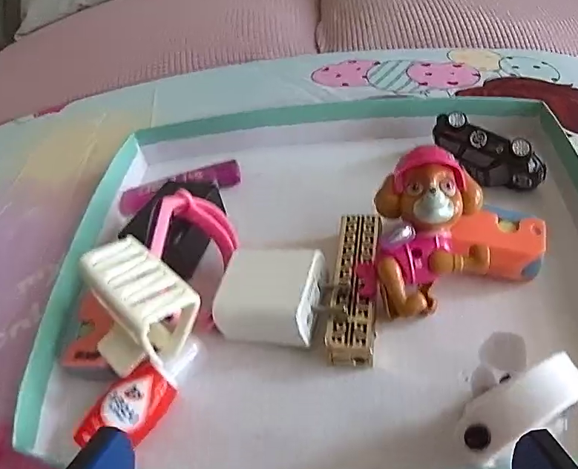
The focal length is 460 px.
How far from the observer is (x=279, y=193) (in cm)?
28.1

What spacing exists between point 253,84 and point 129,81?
19.6cm

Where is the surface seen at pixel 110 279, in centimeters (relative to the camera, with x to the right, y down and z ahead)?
(-7.3, 1.7, 17.7)

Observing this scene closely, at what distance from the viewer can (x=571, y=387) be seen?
0.129 meters

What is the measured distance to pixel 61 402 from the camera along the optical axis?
0.204 meters

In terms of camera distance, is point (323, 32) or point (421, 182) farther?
point (323, 32)

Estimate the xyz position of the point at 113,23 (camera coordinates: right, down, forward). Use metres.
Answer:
(-0.287, -0.353, 0.655)

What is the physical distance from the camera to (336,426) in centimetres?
17.8

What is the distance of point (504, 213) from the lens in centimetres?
21.6

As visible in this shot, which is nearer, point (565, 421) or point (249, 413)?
point (565, 421)

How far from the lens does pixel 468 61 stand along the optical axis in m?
0.381

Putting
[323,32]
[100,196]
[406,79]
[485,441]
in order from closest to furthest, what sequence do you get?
1. [485,441]
2. [100,196]
3. [406,79]
4. [323,32]

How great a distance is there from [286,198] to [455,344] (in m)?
0.134

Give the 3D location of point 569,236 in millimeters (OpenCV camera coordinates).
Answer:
(156, -3, 222)

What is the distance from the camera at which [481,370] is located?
18.2 centimetres

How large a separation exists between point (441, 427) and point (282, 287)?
0.091 meters

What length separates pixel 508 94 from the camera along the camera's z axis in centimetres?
32.4

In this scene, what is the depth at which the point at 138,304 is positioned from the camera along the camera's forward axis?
0.170 metres

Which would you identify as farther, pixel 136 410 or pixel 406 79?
pixel 406 79

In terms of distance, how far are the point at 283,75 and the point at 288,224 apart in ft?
0.645

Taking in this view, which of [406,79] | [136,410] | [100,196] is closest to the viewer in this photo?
[136,410]

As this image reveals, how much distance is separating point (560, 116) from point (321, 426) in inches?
11.22

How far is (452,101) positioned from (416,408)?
20.0 cm
